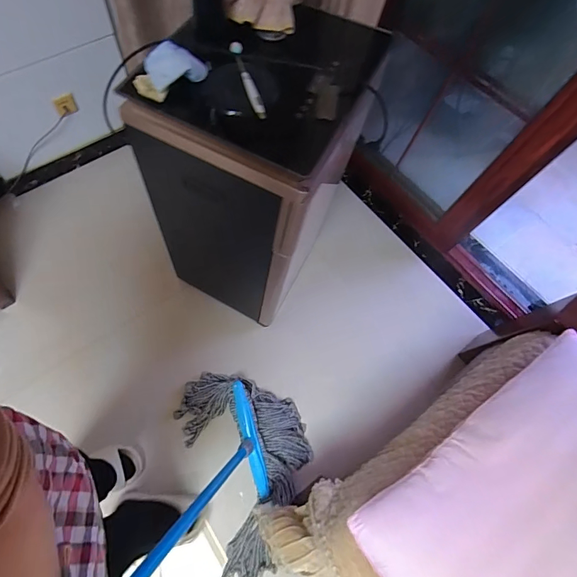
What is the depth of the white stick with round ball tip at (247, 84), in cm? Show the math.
Endpoints: (233, 42), (263, 120)
Physical span ≈ 14.5 cm
Span in pixels = √((263 - 233)² + (120 - 42)²) = 84 px
Focal length ≈ 380 px
Distance from the camera = focal length × physical span / span in pixels = 380 × 14.5 / 84 = 65.6 cm
